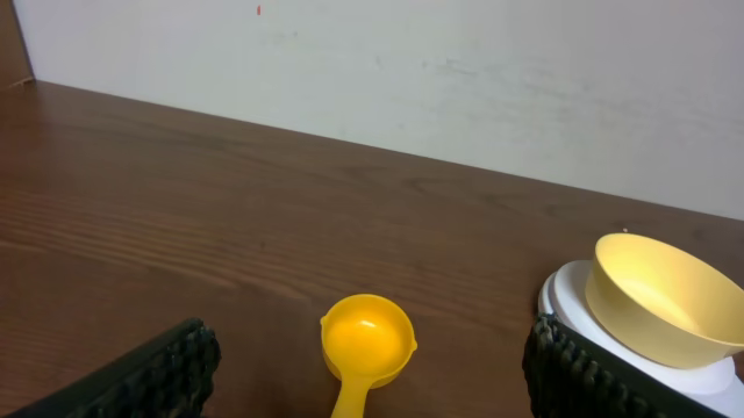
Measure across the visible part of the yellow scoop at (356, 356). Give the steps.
True span ≈ 6.1 cm
Edge pixels: (324, 360), (416, 349)
Apparent span = √((416 − 324)² + (360 − 349)²) = 93 px
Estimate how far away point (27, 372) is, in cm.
22.6
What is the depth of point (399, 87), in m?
0.562
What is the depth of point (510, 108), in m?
0.572
